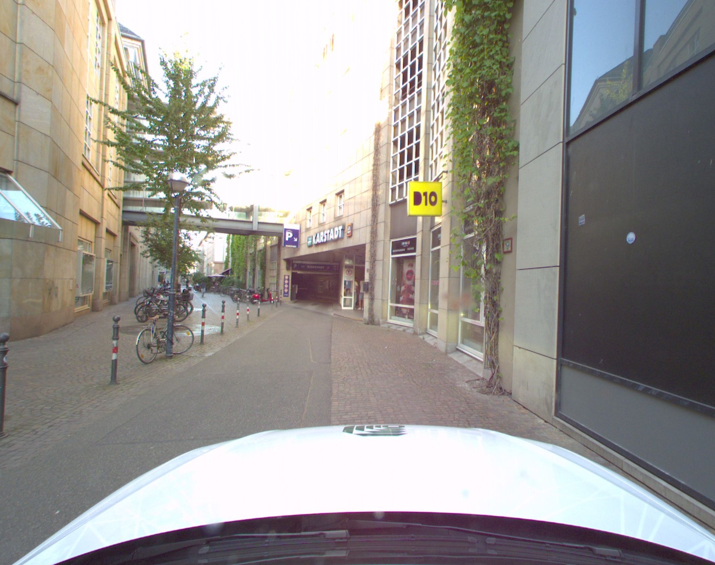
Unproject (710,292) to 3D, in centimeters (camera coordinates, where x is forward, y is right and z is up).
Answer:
(238, 228, -7)

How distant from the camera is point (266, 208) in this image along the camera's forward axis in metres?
25.9

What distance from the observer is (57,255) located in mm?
10902

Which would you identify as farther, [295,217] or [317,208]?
[295,217]

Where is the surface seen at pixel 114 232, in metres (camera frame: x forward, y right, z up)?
(20.96, -13.15, 2.69)

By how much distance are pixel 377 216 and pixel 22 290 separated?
10785 millimetres

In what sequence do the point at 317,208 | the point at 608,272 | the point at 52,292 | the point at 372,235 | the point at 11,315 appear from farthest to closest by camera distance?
the point at 317,208 → the point at 372,235 → the point at 52,292 → the point at 11,315 → the point at 608,272

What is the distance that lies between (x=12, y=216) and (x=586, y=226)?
11.6 metres

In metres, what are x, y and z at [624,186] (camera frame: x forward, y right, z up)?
(3.20, 2.31, 0.82)

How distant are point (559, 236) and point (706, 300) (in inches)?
70.2

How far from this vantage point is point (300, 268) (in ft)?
94.8

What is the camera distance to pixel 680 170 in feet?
8.72

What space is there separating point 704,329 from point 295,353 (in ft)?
24.2

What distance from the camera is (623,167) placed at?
323cm

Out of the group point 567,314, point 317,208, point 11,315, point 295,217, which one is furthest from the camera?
point 295,217

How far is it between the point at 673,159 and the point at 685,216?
1.52ft

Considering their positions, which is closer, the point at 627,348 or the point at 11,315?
the point at 627,348

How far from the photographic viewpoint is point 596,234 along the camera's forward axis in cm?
354

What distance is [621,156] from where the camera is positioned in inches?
129

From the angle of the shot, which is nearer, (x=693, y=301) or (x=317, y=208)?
(x=693, y=301)

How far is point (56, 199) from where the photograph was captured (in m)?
10.6

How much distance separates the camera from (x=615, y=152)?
132 inches

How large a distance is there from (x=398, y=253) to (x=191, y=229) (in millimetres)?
12149
